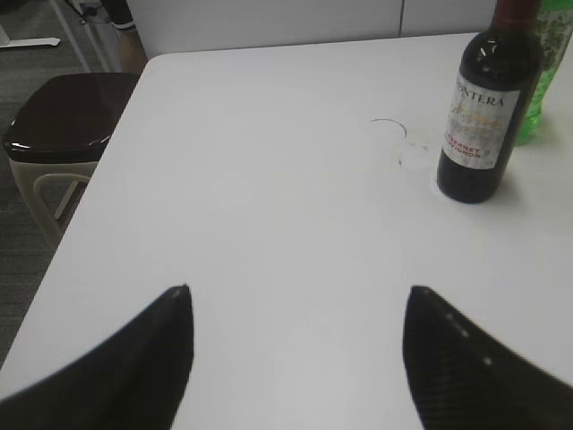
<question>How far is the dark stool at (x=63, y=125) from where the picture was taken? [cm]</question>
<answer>96.2 cm.</answer>
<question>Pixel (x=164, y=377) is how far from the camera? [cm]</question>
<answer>9.6 cm.</answer>
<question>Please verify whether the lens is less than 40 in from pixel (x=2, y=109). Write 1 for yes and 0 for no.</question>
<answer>0</answer>
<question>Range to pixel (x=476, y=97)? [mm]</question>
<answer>349 mm.</answer>
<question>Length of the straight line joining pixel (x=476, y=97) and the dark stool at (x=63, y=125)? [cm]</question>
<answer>88.9 cm.</answer>
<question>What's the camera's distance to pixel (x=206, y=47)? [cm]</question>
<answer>67.7 cm.</answer>
